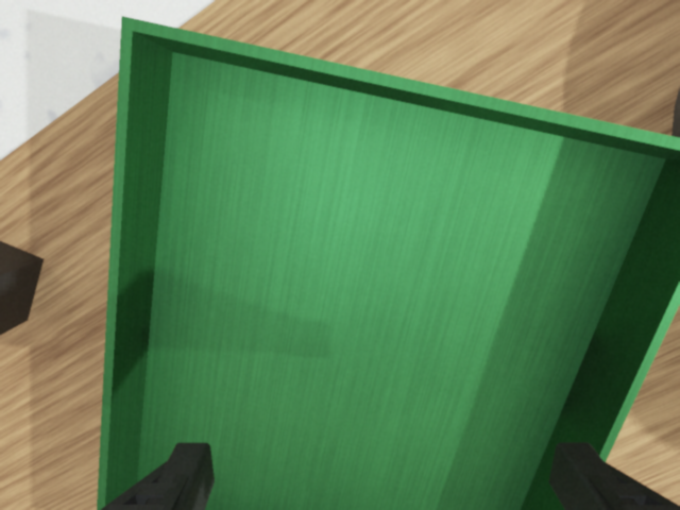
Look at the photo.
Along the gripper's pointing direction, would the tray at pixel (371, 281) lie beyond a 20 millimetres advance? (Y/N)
Y.
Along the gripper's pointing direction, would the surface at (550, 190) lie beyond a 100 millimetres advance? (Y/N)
N.
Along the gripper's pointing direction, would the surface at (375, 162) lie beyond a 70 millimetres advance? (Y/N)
N.
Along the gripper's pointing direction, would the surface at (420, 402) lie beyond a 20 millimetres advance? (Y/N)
Y.
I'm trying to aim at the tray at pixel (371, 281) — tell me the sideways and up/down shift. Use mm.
0 millimetres left, 30 millimetres up.
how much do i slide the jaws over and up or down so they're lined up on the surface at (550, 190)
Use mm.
54 millimetres right, 60 millimetres up.
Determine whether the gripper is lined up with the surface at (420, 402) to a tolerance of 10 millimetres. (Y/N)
N.
